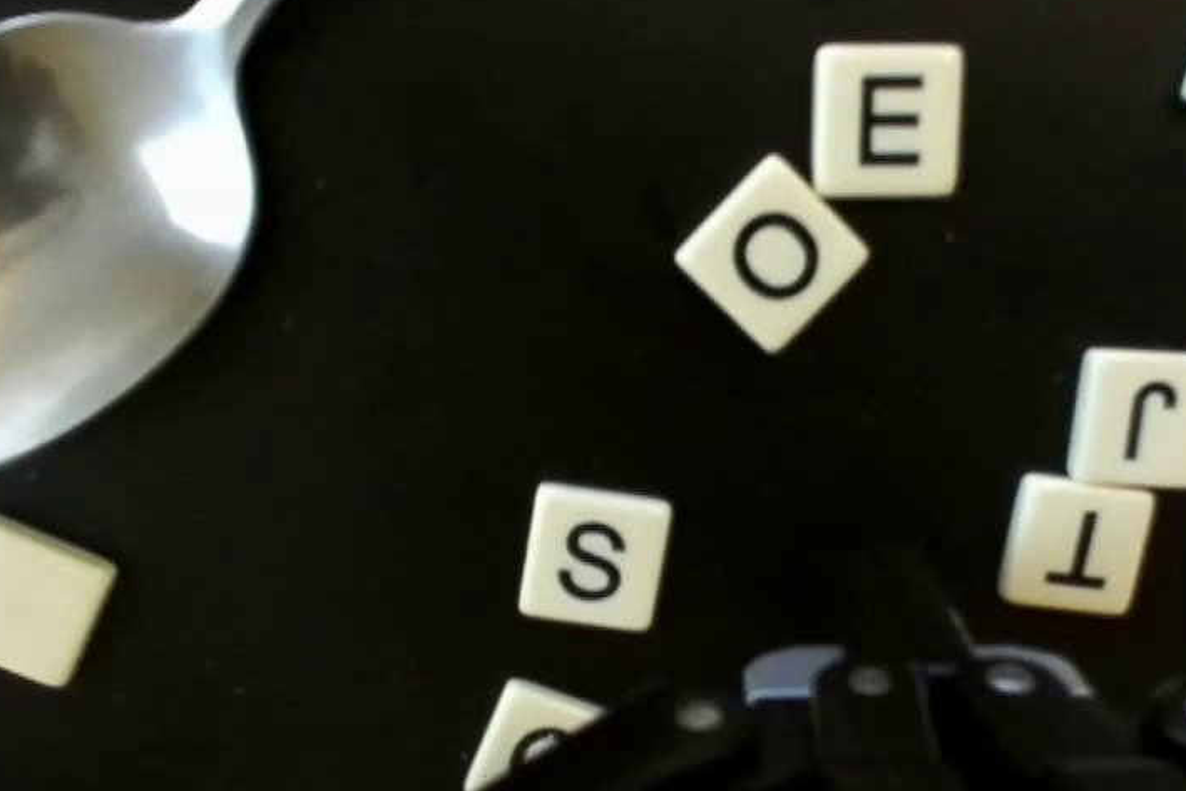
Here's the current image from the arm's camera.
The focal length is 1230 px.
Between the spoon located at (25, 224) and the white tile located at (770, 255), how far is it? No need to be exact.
My estimate is 9 centimeters.
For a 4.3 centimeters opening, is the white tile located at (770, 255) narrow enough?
Yes.
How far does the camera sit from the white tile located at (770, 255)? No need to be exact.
Looks like 16 centimeters.
